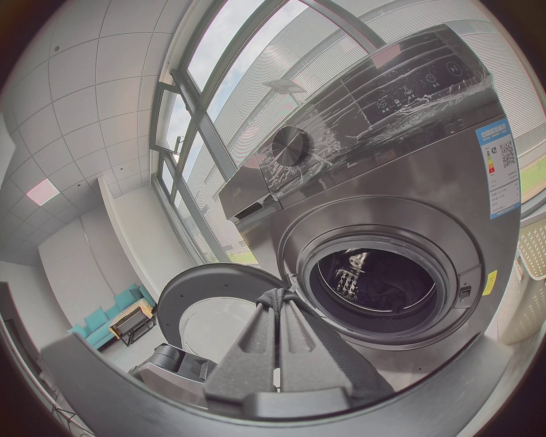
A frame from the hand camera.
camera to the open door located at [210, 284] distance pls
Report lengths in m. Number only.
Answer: 0.329
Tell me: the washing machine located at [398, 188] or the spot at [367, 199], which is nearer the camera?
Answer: washing machine located at [398, 188]
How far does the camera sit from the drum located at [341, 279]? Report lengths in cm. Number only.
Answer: 55.8
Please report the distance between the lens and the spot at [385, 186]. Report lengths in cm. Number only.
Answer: 15.5
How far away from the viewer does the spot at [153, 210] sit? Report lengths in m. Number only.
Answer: 3.069
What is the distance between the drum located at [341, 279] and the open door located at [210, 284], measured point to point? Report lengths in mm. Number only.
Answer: 506
